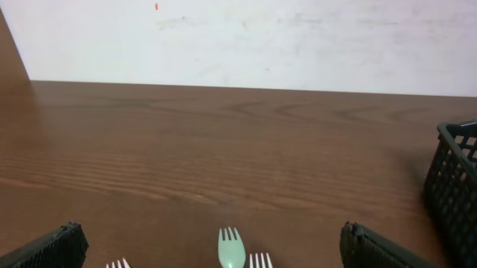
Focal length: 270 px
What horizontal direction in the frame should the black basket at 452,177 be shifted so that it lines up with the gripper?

Left.

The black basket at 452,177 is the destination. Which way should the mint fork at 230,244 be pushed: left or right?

Right.

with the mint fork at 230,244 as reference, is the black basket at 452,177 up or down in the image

Up.

